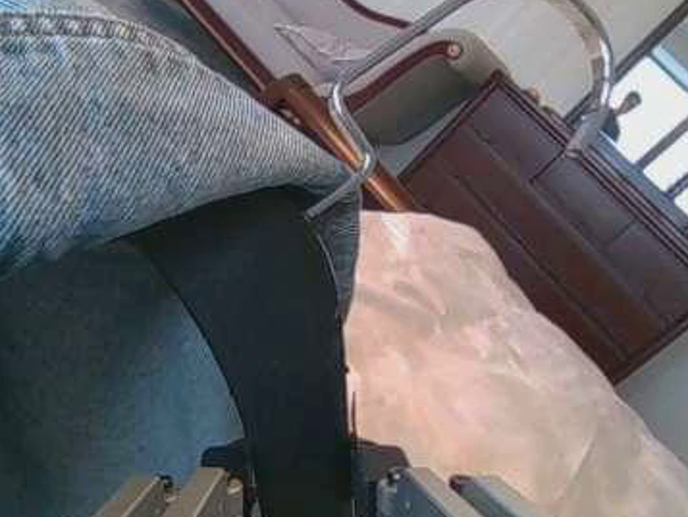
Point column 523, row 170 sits 291 centimetres from the camera.
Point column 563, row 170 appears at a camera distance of 285 centimetres.
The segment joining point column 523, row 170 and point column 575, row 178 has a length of 19 centimetres.
